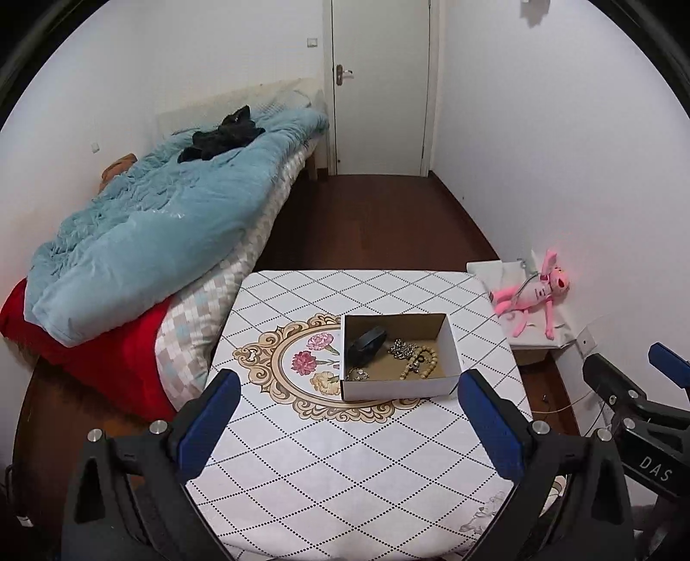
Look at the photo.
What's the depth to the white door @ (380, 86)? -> 163.1 centimetres or so.
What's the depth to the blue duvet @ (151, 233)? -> 43.4 centimetres or so.
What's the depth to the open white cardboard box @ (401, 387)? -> 34.9 centimetres or so.
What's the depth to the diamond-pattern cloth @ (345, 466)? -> 30.6 centimetres or so.
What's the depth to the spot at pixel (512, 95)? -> 79.0 centimetres or so.
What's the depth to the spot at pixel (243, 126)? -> 126.3 centimetres or so.
